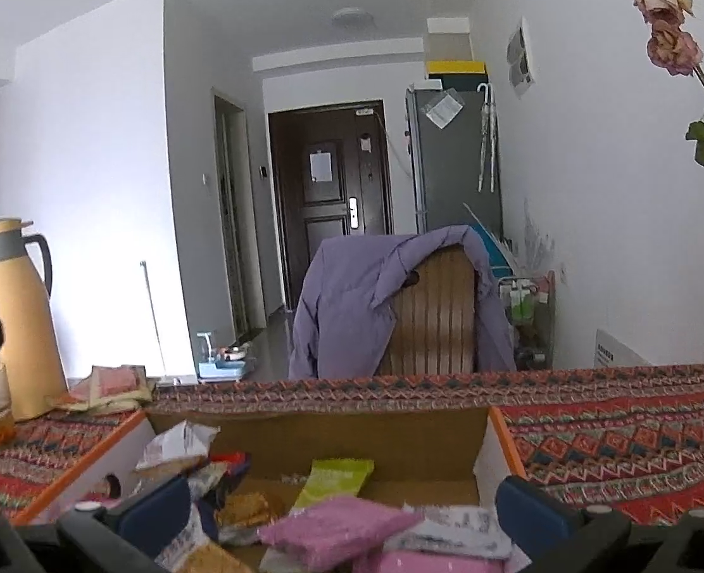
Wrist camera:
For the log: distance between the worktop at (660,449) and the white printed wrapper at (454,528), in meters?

The straight-line distance between the worktop at (660,449) and the white printed wrapper at (454,528) is 0.267 m.

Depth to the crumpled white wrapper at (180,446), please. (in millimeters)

In this image, the depth of the crumpled white wrapper at (180,446) is roughly 318 mm.

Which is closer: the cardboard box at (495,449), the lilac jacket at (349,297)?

Of the cardboard box at (495,449) and the lilac jacket at (349,297), the shallower in depth is the cardboard box.

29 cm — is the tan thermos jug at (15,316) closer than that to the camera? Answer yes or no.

No.

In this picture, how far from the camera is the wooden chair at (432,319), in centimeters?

Relative to the camera, the wooden chair at (432,319) sits at a depth of 118.2 cm.

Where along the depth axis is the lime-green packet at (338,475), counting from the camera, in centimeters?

Measured from the camera, the lime-green packet at (338,475) is 36.8 cm away.

